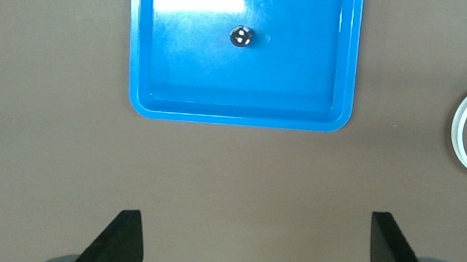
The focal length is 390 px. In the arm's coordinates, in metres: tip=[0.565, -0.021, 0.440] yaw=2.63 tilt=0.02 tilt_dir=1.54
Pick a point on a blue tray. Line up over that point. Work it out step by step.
Blue tray: at (247, 33)
Going straight down, the gripper lands at: (272, 98)
Error right in the image ≈ -0.032 m
Error up in the image ≈ 0.099 m
Image right, in the arm's axes = (cos(yaw), sin(yaw)) = (cos(2.63), sin(2.63)) = (-0.872, 0.490)
Image up, in the arm's axes = (-sin(yaw), cos(yaw)) = (-0.490, -0.872)
Move = error right × image right + error up × image up = -0.032 × (-0.872, 0.490) + 0.099 × (-0.490, -0.872) = (-0.021, -0.102) m
New position = tip + move = (0.565, -0.021) + (-0.021, -0.102) = (0.544, -0.123) m
Distance to move = √((-0.021)² + (-0.102)²) = 0.104 m
Lined up already (within 0.02 m)? 0.104 ≥ 0.02, so no
